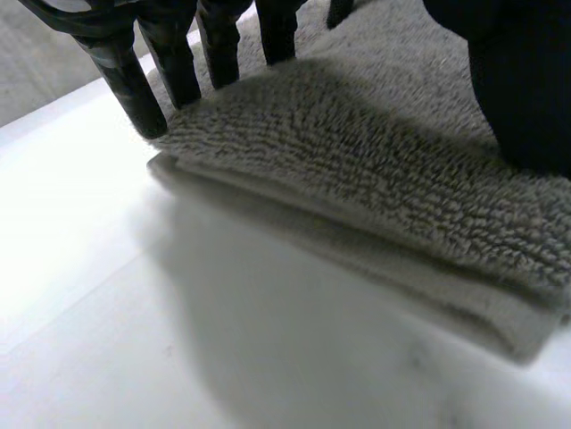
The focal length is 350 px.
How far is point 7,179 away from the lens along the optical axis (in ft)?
1.005

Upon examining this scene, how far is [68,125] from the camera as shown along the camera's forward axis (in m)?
0.390

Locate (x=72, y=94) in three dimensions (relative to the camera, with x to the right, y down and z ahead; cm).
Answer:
(-33.3, -19.2, 54.1)

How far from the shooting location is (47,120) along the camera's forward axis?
0.452 metres

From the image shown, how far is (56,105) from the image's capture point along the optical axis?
0.519 metres

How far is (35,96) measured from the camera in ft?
1.791

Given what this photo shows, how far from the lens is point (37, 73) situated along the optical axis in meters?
0.539

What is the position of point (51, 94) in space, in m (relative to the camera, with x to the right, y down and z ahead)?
(-0.378, -0.198, 0.558)

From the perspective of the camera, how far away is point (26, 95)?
0.539 meters

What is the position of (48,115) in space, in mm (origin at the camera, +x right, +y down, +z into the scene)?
(-323, -138, 471)

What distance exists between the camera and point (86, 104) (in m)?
0.447

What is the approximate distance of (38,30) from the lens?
52.4cm
